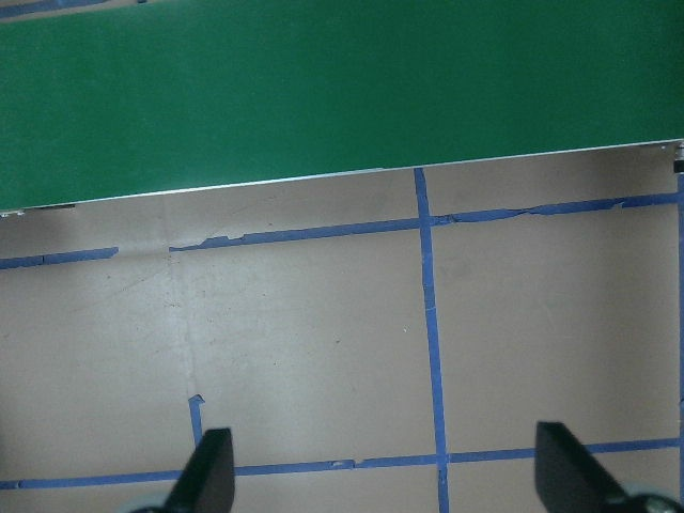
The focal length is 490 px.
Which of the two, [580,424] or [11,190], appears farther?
[580,424]

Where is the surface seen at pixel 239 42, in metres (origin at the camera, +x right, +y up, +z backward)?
(-0.084, 0.168, -0.388)

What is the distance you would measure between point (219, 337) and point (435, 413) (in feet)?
0.756

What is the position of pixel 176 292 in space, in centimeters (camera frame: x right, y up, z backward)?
(-17.0, -3.7, -49.5)

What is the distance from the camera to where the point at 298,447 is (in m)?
0.510

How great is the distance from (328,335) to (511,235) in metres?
0.201

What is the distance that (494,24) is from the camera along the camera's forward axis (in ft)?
1.243

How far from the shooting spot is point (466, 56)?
1.255ft

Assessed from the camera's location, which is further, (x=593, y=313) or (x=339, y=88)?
(x=593, y=313)

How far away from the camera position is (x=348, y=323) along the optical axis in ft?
1.606

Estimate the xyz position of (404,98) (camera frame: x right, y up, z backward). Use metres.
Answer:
(0.046, 0.123, -0.387)

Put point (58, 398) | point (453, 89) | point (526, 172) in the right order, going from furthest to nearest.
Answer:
point (58, 398) → point (526, 172) → point (453, 89)

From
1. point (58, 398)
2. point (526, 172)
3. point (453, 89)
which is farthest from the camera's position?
point (58, 398)

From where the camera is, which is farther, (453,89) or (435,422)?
(435,422)

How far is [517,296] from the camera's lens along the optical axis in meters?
0.477

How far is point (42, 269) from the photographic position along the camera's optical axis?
49.9 centimetres

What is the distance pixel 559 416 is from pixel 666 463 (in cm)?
11.8

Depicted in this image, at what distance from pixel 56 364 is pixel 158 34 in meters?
0.349

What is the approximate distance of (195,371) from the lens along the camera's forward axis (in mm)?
505

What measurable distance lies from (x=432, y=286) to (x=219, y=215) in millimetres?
218

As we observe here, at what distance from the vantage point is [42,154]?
0.406m

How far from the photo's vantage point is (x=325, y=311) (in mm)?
489

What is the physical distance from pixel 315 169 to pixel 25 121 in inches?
9.56
